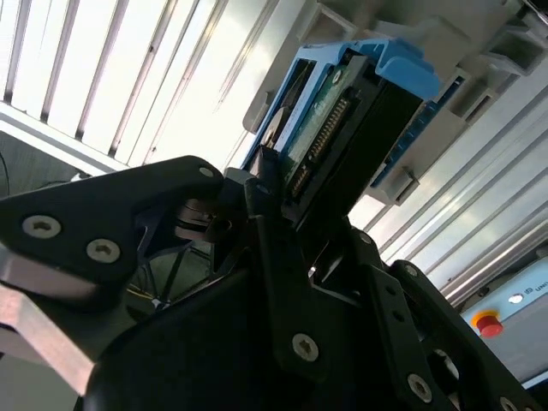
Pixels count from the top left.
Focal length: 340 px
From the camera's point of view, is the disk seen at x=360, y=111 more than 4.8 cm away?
Yes.
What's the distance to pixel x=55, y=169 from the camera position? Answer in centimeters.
Approximately 136.9 cm.
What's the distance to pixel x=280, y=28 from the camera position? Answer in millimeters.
Approximately 325 mm.
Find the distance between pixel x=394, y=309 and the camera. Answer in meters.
Approximately 0.088 m.
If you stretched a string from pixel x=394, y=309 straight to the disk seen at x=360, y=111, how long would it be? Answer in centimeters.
Approximately 6.1 cm.
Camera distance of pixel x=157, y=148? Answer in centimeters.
Approximately 39.8 cm.
